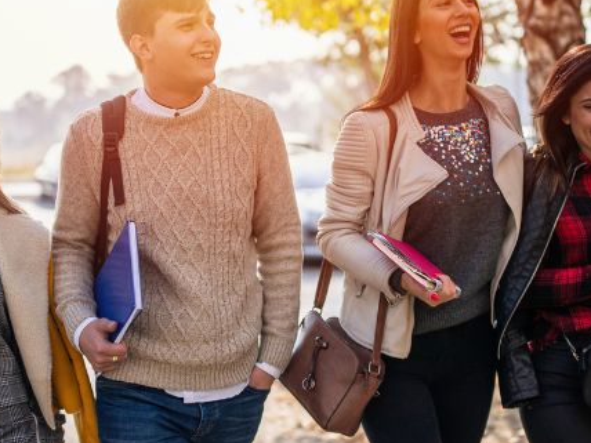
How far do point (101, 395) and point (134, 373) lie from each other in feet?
0.46

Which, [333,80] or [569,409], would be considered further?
[333,80]

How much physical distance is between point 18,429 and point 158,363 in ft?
1.48

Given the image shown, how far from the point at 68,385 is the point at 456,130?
1.35 metres

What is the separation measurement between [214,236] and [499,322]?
33.5 inches

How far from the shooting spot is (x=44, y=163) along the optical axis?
28.2 metres

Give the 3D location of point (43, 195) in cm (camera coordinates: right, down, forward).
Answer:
(-694, -72, 3039)

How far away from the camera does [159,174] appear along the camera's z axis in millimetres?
2992

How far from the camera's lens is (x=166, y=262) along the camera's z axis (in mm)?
2950

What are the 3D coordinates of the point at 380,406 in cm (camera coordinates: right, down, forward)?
(24, 53, 317)

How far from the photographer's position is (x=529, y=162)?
131 inches

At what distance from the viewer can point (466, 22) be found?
3235 millimetres

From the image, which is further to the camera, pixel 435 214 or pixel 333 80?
pixel 333 80

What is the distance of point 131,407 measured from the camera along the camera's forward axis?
292 centimetres

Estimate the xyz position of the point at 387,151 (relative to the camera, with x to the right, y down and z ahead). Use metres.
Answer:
(0.27, -0.20, 3.21)

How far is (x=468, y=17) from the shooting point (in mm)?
3243

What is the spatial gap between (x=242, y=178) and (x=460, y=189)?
24.9 inches

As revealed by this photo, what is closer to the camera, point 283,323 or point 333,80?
point 283,323

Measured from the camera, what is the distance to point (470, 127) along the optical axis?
3289mm

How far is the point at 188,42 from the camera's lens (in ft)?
9.71

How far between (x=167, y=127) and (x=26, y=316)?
647mm
